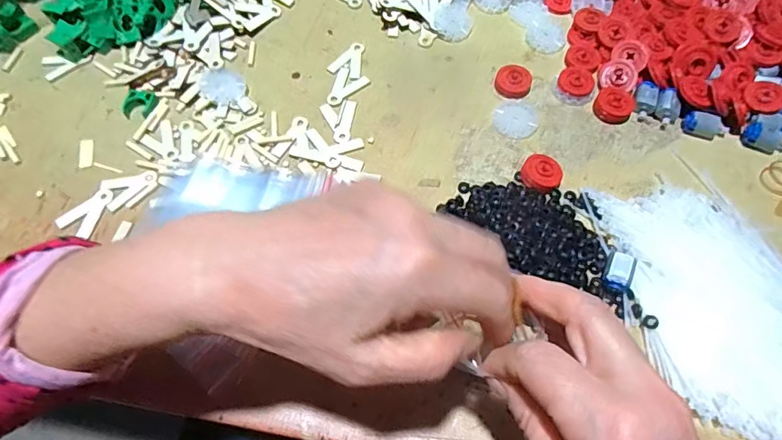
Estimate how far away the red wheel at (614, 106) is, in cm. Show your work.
Edges: (592, 106), (635, 106)
Actual size ≈ 3.8 cm
Size in the image = 635 - 592 = 43 px
Focal length ≈ 480 px
Depth = focal length × actual size / size in the image = 480 × 3.8 / 43 = 42.4 cm
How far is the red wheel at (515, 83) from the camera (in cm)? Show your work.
Edges: (493, 81), (532, 81)
Actual size ≈ 3.6 cm
Size in the image = 532 - 493 = 39 px
Depth = focal length × actual size / size in the image = 480 × 3.6 / 39 = 44.3 cm
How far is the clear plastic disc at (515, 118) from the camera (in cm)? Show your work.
Edges: (492, 120), (538, 120)
Actual size ≈ 4.1 cm
Size in the image = 538 - 492 = 46 px
Depth = focal length × actual size / size in the image = 480 × 4.1 / 46 = 42.8 cm
